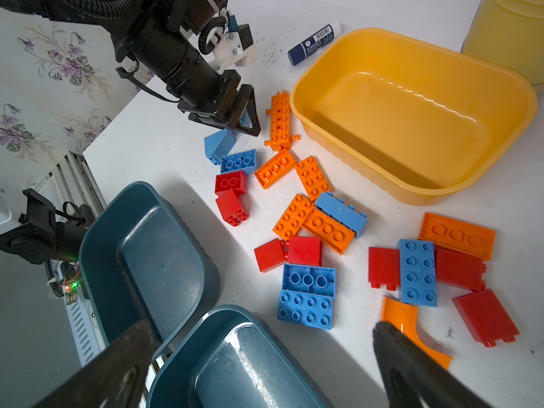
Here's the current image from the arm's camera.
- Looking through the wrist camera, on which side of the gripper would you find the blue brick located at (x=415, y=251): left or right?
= right
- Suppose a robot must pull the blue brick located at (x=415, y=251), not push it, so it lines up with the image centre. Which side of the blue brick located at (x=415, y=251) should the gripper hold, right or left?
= left
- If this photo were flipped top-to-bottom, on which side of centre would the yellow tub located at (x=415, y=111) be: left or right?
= right
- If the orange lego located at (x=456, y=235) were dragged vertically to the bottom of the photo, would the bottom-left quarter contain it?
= no
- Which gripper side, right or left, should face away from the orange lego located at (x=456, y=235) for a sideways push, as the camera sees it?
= left
